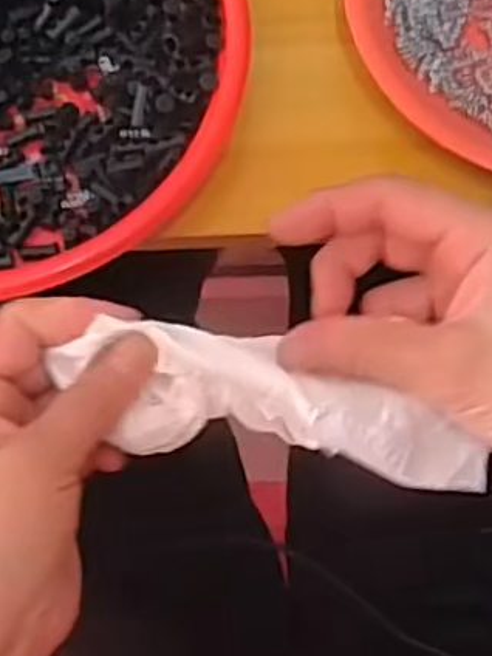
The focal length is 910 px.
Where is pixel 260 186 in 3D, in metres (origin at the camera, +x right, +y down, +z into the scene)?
(0.007, -0.065, 0.421)

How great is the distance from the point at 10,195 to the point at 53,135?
0.109 feet

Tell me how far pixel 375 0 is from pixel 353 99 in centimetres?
4.7

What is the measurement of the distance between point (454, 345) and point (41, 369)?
14.7 cm

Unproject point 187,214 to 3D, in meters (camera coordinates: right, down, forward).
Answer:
(-0.026, -0.051, 0.409)

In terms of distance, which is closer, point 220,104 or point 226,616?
point 220,104

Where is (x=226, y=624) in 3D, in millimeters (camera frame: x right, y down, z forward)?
(-11, 172, 522)

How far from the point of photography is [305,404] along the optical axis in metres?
0.298

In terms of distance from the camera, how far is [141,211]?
384 mm

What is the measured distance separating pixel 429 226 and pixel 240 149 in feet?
0.499

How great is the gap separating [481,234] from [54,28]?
228 millimetres

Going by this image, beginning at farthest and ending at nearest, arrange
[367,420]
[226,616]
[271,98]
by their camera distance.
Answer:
[226,616], [271,98], [367,420]

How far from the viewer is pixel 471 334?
0.289 meters

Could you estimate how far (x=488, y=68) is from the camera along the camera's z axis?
0.421 metres

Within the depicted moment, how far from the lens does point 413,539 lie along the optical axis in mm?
493

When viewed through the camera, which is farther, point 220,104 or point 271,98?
point 271,98

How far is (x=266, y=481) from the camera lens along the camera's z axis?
1.793 ft

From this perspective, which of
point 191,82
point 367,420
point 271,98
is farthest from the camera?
point 271,98

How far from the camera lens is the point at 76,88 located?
0.423 metres

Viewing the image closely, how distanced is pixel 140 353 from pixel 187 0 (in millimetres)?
181

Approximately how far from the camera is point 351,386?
300 mm

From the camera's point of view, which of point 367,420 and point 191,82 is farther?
point 191,82

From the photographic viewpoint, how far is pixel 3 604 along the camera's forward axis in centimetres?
27.6
